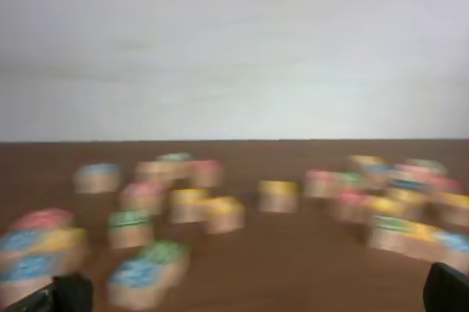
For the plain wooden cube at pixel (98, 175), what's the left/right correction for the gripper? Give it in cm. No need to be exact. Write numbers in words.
Left twenty-one centimetres

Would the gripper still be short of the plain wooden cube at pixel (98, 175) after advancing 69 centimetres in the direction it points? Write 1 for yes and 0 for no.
0

